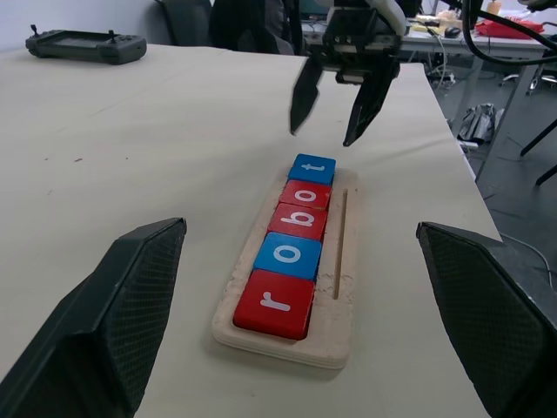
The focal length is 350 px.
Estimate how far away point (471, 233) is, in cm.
8.4
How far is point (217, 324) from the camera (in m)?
0.164
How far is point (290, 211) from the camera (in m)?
0.236
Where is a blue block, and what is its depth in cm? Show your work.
Pixel: (285, 254)
Opposite edges: (260, 249), (318, 261)
Span in pixels = √((318 − 260)² + (261 − 249)²) = 59 px
Actual span ≈ 3.4 cm
Distance from the camera = focal length × actual span / span in pixels = 350 × 3.4 / 59 = 20.2 cm
